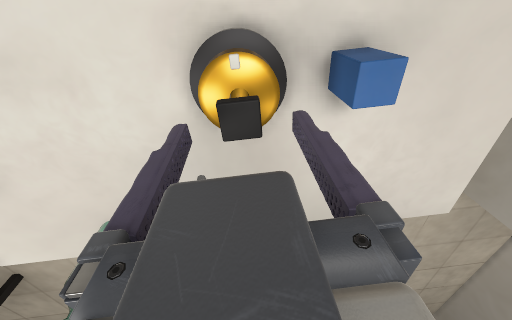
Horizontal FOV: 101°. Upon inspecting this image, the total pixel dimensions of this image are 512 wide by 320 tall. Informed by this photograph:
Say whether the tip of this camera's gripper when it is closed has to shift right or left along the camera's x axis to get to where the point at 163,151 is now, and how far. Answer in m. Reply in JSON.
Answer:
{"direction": "left", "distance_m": 0.044}

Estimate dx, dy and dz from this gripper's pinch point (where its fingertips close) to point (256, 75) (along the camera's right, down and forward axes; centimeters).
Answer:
(1.2, -6.1, 5.1)

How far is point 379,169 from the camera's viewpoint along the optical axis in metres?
0.40

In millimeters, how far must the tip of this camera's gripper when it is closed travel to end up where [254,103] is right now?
23

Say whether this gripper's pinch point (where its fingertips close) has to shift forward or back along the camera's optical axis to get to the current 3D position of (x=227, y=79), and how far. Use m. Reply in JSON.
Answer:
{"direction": "forward", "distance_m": 0.051}

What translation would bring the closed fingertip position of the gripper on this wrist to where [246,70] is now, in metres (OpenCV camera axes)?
(0.002, -0.065, 0.047)

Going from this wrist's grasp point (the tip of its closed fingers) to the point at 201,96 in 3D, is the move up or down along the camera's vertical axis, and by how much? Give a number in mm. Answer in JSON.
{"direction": "up", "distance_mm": 42}

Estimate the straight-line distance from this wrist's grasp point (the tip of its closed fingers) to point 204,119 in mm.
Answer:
167

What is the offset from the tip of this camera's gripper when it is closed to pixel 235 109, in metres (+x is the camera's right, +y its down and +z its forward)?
(-0.005, -0.015, 0.005)

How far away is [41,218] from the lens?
406mm

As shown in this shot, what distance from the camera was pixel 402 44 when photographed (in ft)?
0.91

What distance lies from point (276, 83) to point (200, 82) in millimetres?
80

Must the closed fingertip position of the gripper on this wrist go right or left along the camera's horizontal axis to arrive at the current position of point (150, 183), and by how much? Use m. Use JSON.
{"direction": "left", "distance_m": 0.040}

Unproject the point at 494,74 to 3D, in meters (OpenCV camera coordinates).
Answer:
(0.352, -0.126, 0.310)

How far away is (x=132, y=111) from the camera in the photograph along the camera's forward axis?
301mm

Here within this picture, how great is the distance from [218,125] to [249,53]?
0.279 feet

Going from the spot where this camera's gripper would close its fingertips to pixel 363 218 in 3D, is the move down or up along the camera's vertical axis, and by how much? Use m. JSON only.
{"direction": "down", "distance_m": 0.044}

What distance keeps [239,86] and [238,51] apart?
3.3cm

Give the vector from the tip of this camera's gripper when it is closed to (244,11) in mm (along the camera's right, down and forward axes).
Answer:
(-2, -147, 78)

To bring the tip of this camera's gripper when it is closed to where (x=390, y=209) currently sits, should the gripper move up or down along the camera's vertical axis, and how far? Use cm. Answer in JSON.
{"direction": "down", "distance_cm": 4.4}
